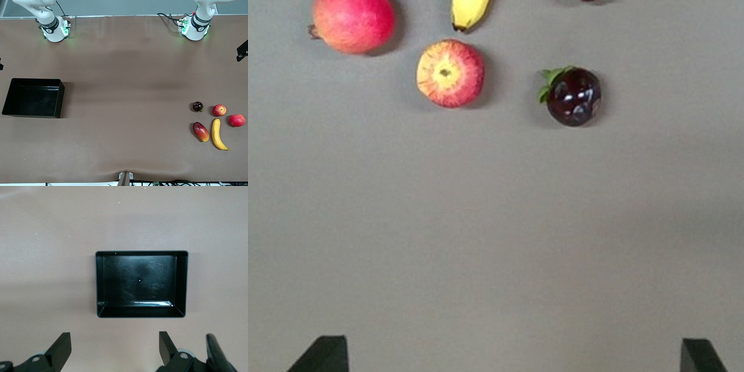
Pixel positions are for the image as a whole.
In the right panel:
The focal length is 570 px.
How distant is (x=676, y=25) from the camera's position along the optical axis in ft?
1.923

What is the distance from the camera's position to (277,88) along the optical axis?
653mm

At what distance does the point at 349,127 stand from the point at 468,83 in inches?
6.50

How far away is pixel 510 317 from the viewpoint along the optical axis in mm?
674

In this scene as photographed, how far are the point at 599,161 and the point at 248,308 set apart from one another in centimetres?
45.3

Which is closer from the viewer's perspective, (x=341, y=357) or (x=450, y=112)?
(x=341, y=357)

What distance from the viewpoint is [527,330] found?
2.215 feet

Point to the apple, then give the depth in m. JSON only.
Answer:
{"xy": [450, 73], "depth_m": 0.566}

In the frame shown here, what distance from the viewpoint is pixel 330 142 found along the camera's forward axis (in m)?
0.658

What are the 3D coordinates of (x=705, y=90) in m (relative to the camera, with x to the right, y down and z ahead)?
(0.230, -0.105, 0.595)

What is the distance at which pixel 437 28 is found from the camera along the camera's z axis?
620 mm

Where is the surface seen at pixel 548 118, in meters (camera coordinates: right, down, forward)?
(0.059, -0.076, 0.623)

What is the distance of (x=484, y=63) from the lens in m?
0.621

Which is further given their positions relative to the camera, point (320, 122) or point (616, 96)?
point (320, 122)

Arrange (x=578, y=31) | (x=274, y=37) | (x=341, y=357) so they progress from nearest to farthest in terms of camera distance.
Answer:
(x=341, y=357) < (x=578, y=31) < (x=274, y=37)

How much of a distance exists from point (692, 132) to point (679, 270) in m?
0.160

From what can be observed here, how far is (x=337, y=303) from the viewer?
0.696m

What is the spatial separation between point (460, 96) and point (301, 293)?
318mm
